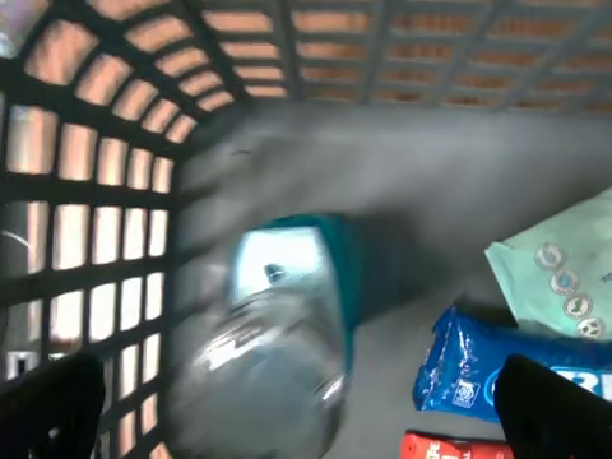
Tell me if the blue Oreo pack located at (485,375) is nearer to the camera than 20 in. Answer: yes
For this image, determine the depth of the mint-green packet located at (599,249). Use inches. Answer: 8.6 in
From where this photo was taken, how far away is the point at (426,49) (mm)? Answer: 167 mm
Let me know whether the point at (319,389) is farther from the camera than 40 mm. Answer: yes
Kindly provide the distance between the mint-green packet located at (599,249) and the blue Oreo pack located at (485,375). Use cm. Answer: 9.0 cm
